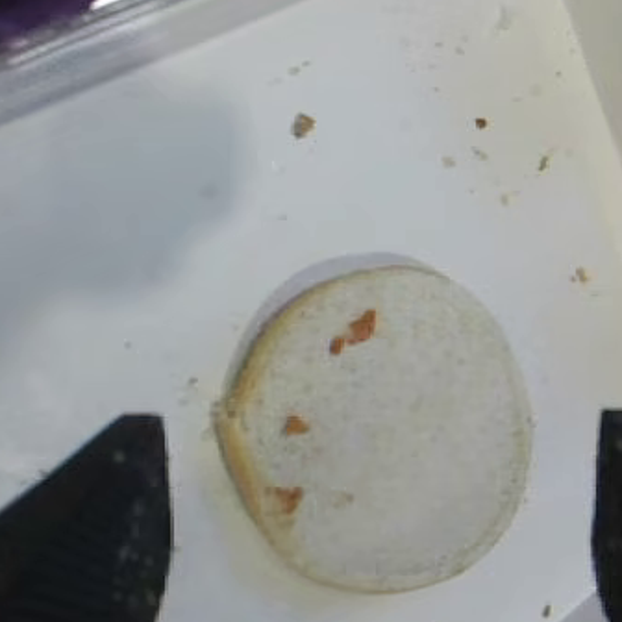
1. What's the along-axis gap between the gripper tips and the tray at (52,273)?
98mm in the pointing direction.
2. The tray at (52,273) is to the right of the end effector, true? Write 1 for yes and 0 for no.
0
